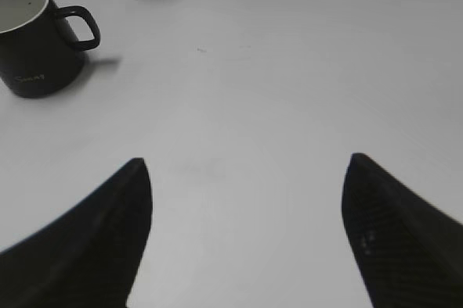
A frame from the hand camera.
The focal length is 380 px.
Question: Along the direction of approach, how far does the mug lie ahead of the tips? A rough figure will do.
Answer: approximately 280 millimetres

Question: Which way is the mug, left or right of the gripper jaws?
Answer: left

